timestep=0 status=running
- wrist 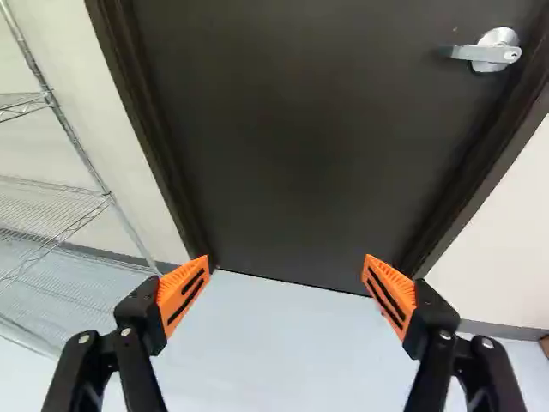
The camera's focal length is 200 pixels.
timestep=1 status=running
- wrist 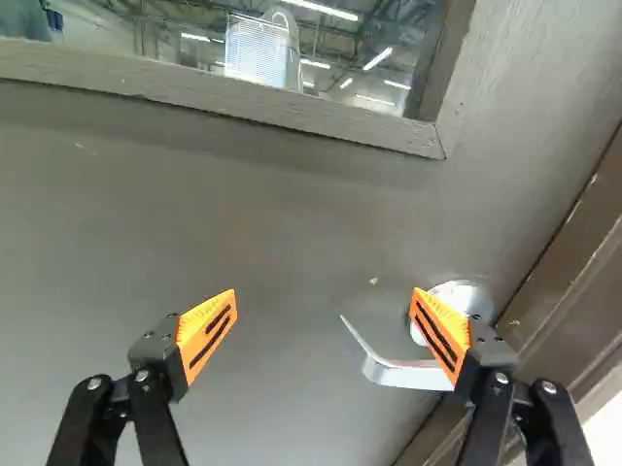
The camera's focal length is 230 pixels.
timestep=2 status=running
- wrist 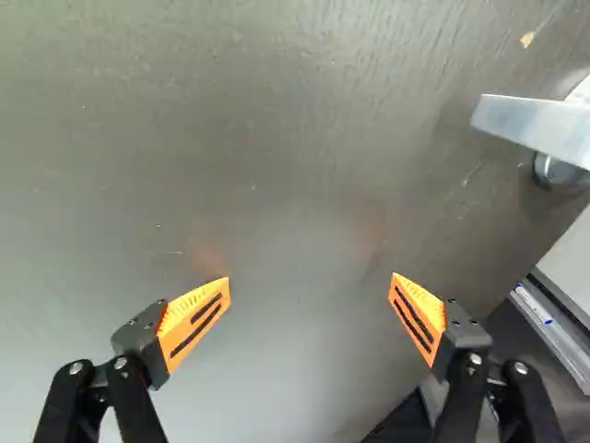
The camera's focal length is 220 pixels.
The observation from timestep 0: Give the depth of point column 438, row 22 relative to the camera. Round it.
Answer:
around 41 cm
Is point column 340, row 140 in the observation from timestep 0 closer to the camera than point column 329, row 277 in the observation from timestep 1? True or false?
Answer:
false
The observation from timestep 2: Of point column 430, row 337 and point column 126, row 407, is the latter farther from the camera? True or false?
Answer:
false
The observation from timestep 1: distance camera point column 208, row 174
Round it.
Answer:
around 18 cm
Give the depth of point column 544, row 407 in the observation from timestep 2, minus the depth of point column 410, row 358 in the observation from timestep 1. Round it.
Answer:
-20 cm
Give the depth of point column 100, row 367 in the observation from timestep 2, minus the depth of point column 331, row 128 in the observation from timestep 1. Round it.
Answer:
-6 cm
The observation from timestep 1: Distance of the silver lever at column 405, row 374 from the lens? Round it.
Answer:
around 19 cm
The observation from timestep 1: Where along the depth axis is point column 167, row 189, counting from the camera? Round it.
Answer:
around 18 cm
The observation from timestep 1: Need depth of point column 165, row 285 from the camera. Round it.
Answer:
around 21 cm
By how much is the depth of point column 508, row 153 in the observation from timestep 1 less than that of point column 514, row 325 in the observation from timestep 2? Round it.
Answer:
46 cm
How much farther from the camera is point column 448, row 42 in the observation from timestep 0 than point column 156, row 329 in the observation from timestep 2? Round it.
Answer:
31 cm
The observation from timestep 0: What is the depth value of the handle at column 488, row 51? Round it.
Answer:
around 37 cm
